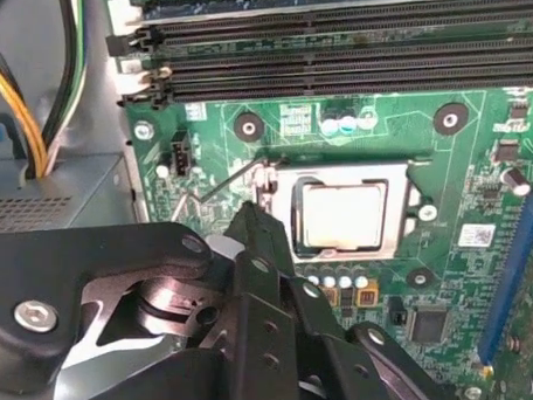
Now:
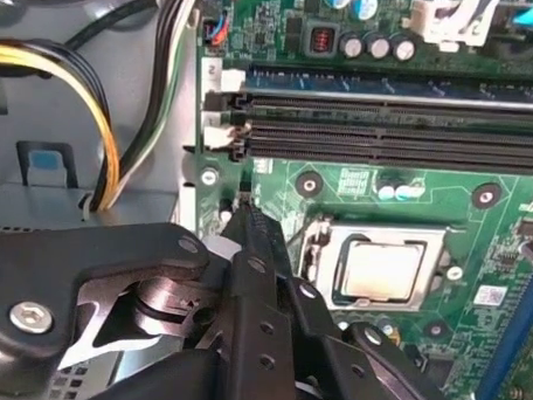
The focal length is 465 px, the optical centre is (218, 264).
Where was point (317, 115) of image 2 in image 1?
[241, 47]
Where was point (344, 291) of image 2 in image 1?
[306, 243]
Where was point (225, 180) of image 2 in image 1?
[162, 133]
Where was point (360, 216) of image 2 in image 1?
[310, 158]
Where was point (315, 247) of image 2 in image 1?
[265, 196]
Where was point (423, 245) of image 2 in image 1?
[384, 183]
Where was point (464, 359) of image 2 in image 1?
[459, 310]
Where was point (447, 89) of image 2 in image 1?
out of view
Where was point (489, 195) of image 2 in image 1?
[453, 118]
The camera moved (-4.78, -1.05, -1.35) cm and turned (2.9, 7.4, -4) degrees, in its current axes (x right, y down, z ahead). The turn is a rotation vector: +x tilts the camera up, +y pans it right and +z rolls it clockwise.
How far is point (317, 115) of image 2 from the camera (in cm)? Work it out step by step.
Match in image 1: (241, 47)
Lens distortion: small
Corrected for the turn = (241, 47) rotated by (-2.9, -7.4, 4) degrees = (195, 75)
Parallax in x = 195 − 317 = -122 px
Pixels from centre = 195 − 218 = -23 px
Depth = (focal length × move right − pixels from centre × move ahead) / parallax = (465 × (-4.78) − (-23) × (-1.35)) / (-122) = (-2222.7 − 31.05) / (-122) = -2253.75 / (-122) = 18.5 cm
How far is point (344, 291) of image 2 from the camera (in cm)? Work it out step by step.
Match in image 1: (306, 243)
Lens distortion: small
Corrected for the turn = (306, 243) rotated by (-2.9, -7.4, 4) degrees = (245, 271)
Parallax in x = 245 − 344 = -99 px
Pixels from centre = 245 − 218 = 27 px
Depth = (focal length × move right − pixels from centre × move ahead) / parallax = (465 × (-4.78) − 27 × (-1.35)) / (-99) = (-2222.7 − (-36.45)) / (-99) = -2186.25 / (-99) = 22.1 cm
